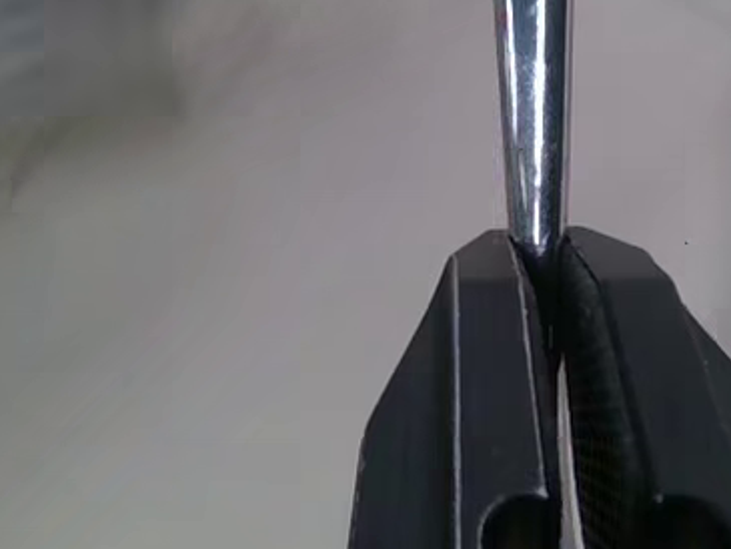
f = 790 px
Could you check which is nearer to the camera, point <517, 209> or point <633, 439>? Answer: point <633, 439>
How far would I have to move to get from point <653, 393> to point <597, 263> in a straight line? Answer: 1.9 cm
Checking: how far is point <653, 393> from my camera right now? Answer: 6.4 cm
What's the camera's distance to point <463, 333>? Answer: 7.0 cm
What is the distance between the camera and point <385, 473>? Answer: 6.3 cm
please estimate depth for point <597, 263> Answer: 8.0 cm
